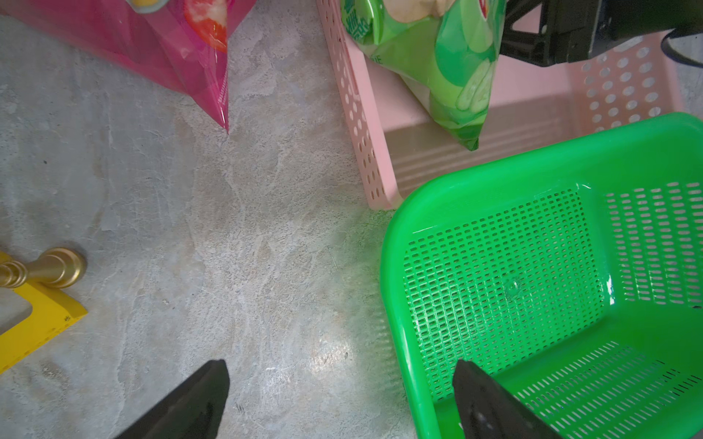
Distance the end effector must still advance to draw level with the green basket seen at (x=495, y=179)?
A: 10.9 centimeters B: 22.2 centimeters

A

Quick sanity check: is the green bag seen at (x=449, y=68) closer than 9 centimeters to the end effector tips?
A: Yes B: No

B

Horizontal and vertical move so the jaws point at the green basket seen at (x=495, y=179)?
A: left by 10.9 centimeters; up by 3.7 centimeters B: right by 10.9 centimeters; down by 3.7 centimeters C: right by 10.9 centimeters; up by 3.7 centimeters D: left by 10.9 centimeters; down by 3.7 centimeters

C

